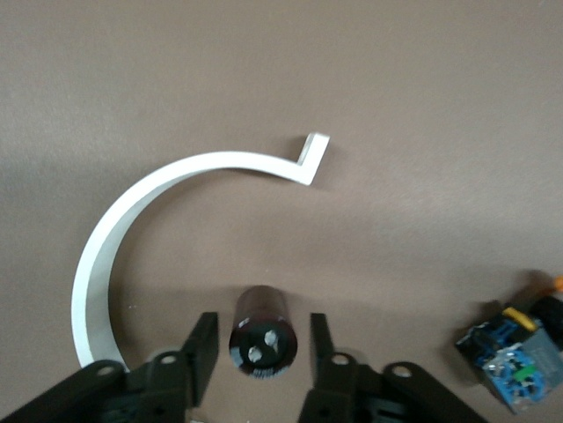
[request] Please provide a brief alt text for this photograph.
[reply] Robot gripper above objects on a brownish surface
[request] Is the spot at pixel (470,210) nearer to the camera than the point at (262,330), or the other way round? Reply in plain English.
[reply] The point at (262,330), by the look of it.
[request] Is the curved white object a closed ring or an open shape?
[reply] An open shape
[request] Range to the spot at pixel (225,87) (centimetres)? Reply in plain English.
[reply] The spot at pixel (225,87) sits about 18.2 cm away.
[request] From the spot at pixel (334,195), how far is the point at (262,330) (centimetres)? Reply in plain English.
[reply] Around 8.5 cm.
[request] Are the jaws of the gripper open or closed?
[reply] Open
